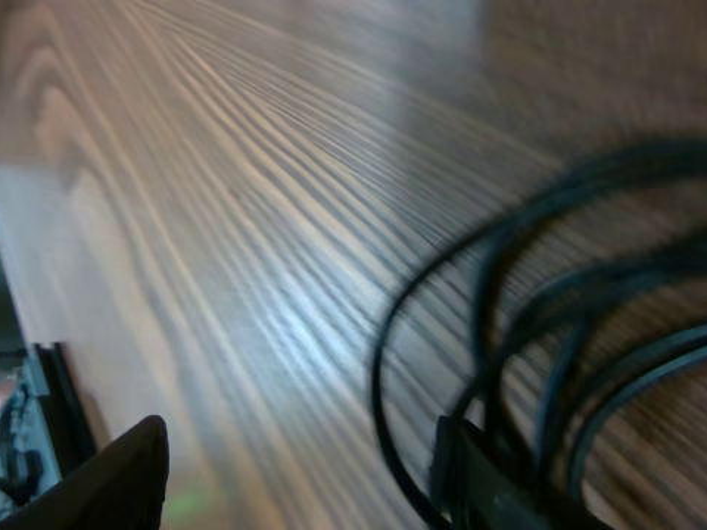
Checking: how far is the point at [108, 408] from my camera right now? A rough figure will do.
0.28 m
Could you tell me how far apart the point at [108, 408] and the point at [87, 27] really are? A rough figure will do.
0.28 m
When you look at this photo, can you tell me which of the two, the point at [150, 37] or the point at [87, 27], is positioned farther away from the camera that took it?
the point at [87, 27]
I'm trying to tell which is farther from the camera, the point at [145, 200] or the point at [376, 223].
the point at [145, 200]
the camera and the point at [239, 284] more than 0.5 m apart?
no
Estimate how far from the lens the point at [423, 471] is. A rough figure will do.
0.14 m
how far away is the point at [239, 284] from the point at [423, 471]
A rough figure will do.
0.11 m
